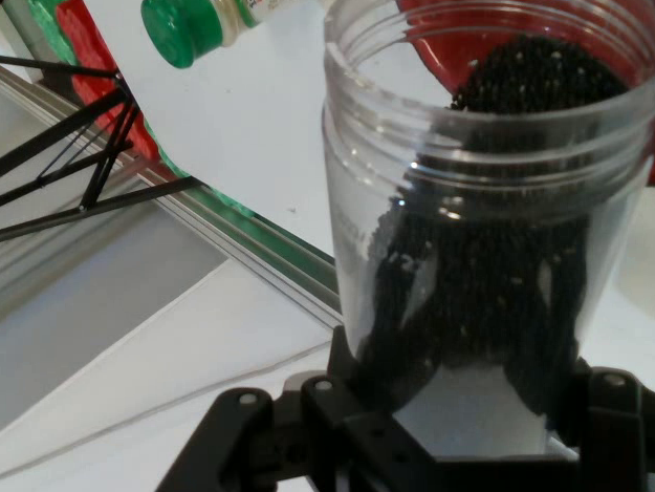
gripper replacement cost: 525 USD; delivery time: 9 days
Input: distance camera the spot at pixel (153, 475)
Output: Approx. 70.0 cm.
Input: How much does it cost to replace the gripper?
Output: Replacing the gripper costs 525 USD.
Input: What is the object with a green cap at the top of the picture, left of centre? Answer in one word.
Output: Bottle
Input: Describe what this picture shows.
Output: A black gripper holds a clear plastic container with small black grains in it above a white surface, with a green-capped bottle and a red object nearby.
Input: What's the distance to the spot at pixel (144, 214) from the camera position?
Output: Approx. 109.8 cm.
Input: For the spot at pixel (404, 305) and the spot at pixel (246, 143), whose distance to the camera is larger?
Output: The spot at pixel (246, 143).
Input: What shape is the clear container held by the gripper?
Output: It is round, like a cylinder that narrows slightly toward the bottom.
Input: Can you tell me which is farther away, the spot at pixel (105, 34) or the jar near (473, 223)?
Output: The spot at pixel (105, 34).
